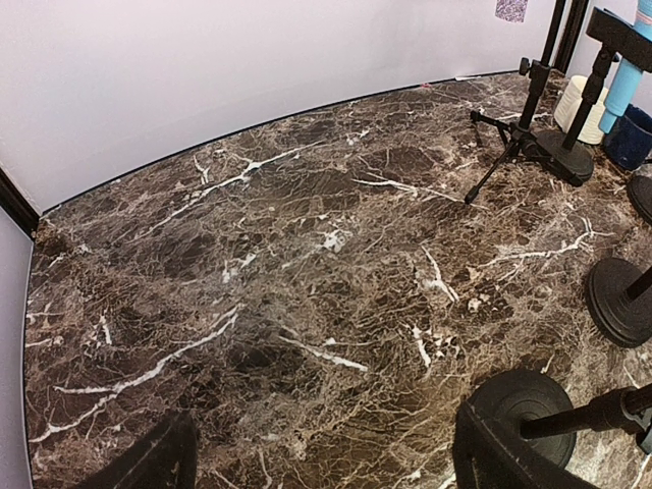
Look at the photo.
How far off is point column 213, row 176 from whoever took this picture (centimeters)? It's 44.5 cm away.
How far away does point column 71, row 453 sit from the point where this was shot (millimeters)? Roughly 241 mm from the viewpoint.
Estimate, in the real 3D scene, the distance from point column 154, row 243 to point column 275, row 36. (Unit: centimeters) The distance is about 32.5 cm.
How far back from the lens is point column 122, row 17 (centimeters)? Roughly 32.4 cm from the viewpoint.
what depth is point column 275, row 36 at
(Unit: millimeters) It's roughly 430 mm from the lens.
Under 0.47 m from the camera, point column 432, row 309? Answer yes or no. Yes.
